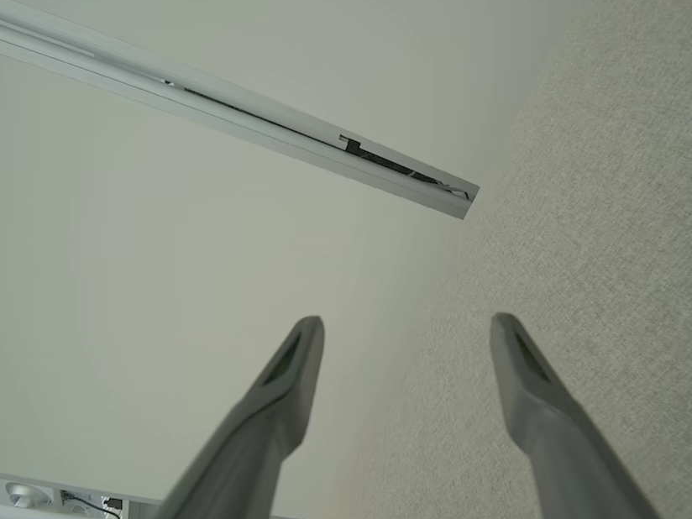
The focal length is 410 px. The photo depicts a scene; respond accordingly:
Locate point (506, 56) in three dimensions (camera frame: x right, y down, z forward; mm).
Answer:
(239, -303, 610)

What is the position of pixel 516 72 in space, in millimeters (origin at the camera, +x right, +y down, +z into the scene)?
(257, -284, 618)

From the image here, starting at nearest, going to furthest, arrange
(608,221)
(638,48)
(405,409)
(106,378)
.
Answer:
(608,221)
(638,48)
(405,409)
(106,378)

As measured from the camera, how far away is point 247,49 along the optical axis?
0.635 m

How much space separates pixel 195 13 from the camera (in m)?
0.618

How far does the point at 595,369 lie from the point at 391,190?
1.851ft

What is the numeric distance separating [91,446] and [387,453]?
36.03 inches

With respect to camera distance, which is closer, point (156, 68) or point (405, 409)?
point (405, 409)

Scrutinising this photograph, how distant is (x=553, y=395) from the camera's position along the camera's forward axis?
74 mm

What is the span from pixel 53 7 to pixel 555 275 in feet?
2.428

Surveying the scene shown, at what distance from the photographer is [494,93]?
2.081 feet

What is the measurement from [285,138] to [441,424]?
528 millimetres

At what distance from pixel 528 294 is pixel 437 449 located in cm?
13.4

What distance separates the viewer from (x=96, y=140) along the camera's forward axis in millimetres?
702

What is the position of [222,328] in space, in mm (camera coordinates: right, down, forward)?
(-239, 138, 846)

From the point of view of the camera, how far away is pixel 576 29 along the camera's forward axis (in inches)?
12.37

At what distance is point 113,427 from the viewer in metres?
0.972

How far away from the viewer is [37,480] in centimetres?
102.6

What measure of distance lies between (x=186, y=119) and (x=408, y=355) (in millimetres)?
506

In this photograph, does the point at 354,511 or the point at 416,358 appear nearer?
the point at 416,358

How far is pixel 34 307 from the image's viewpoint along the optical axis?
0.842 m

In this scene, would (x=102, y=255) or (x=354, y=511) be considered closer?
(x=354, y=511)

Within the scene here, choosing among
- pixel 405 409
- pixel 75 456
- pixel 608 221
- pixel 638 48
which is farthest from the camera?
pixel 75 456
